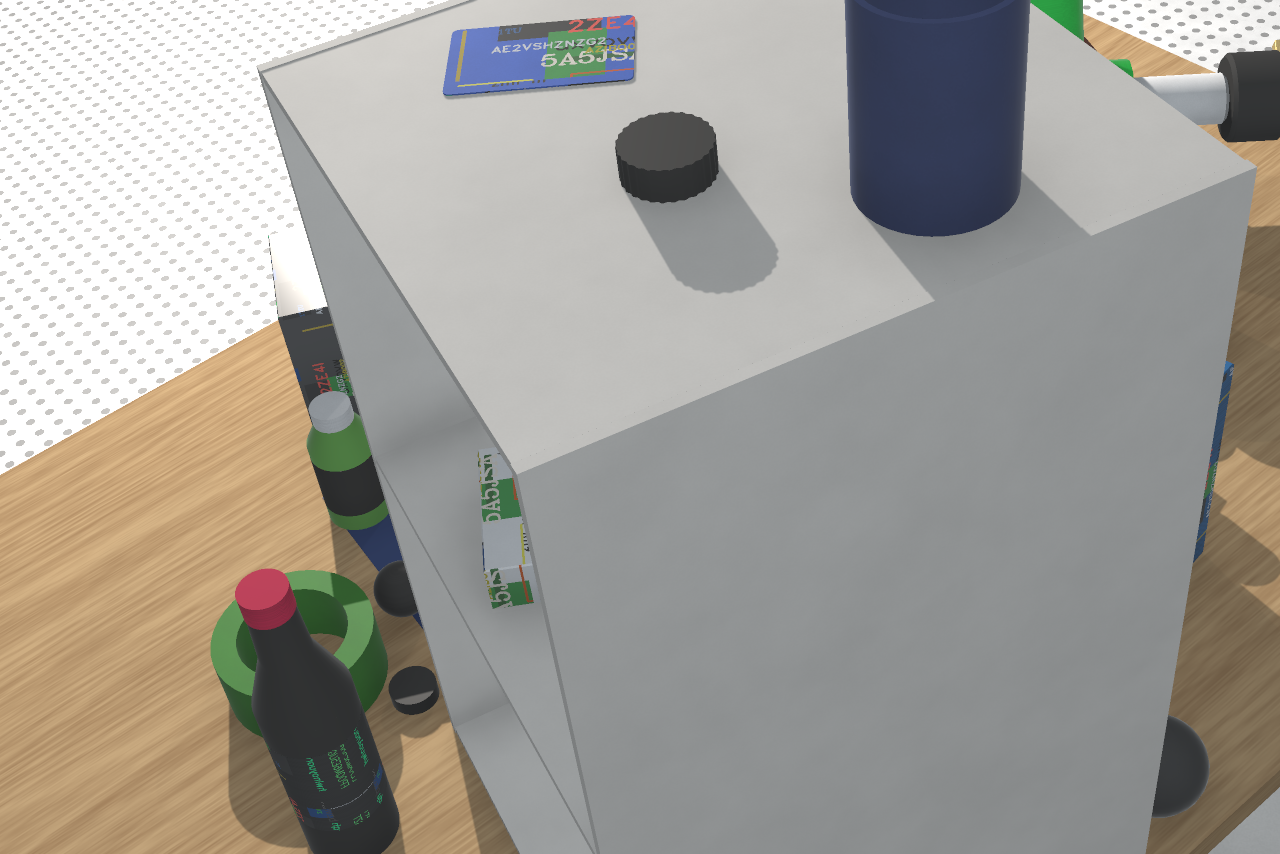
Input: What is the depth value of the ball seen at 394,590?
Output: 1.231 m
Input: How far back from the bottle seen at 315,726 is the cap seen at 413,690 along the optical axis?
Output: 0.175 m
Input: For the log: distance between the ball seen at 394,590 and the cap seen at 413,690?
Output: 0.075 m
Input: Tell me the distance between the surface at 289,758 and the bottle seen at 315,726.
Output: 0.034 m
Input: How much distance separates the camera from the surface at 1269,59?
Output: 1.428 m
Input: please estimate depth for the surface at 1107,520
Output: 0.803 m
